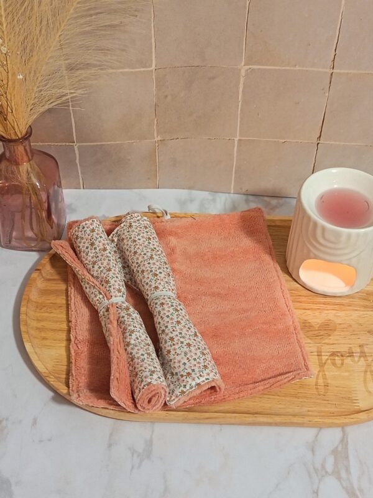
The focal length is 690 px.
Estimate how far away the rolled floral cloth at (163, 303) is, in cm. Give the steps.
Edges: (132, 213), (194, 397)
True size ≈ 21.4 cm
Size in pixels = √((194 − 132)² + (397 − 213)²) = 194 px
Distance from the camera = focal length × true size ÷ size in pixels = 690 × 21.4 ÷ 194 = 76.1 cm
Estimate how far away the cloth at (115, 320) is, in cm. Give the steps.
Edges: (75, 222), (150, 411)
True size ≈ 22.2 cm
Size in pixels = √((150 − 75)² + (411 − 222)²) = 203 px
Distance from the camera = focal length × true size ÷ size in pixels = 690 × 22.2 ÷ 203 = 75.5 cm
